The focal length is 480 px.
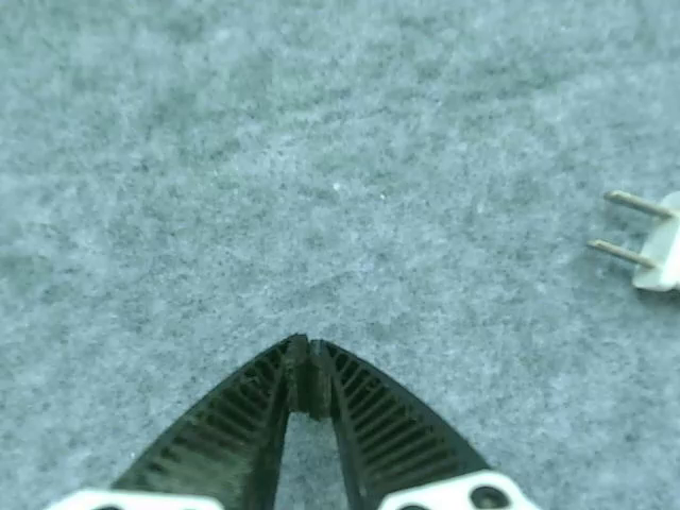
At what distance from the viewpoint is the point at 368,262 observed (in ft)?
0.411

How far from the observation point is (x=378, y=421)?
9.1 cm

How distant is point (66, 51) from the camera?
0.425 ft

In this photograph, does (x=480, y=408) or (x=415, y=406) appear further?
(x=480, y=408)

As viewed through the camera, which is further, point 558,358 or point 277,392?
point 558,358

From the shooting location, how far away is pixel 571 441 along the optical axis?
0.407 feet

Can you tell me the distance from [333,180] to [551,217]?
2.24 inches

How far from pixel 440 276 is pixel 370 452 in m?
0.053

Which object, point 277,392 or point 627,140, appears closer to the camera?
point 277,392

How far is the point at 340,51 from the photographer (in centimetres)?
12.5

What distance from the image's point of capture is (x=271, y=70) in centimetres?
12.6

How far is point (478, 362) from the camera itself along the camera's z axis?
4.91 inches

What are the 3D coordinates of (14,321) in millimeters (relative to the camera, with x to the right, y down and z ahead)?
(-93, 18, 132)

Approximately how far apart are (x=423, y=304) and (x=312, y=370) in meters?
0.034

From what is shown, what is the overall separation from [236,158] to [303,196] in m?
0.020

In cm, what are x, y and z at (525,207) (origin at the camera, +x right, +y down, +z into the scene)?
(4.4, -1.2, 12.2)

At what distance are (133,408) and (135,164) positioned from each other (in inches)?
2.60

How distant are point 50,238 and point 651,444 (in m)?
0.168

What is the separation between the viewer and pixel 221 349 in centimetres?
12.9

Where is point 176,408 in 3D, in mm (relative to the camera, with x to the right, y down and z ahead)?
(-47, 41, 130)

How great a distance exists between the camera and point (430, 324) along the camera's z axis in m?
0.125
